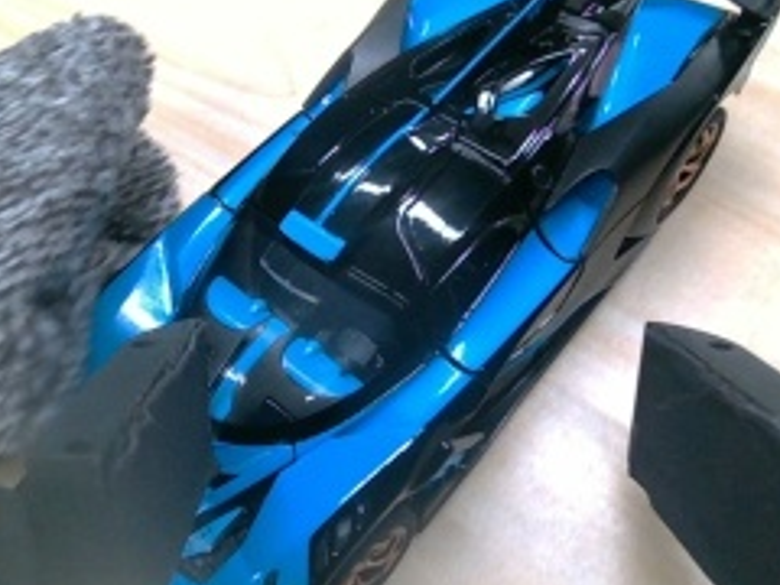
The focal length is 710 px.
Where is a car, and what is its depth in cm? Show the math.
Pixel: (391, 264)
Edge pixels: (263, 143), (545, 363)
Size in the image = sqrt((545 - 263)**2 + (363 - 143)**2) = 358 px
Real size ~ 5.7 cm
Depth = focal length * real size / size in the image = 710 * 5.7 / 358 = 11.3 cm
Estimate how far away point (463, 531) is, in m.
0.115
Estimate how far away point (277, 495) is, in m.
0.085
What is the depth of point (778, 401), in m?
0.070
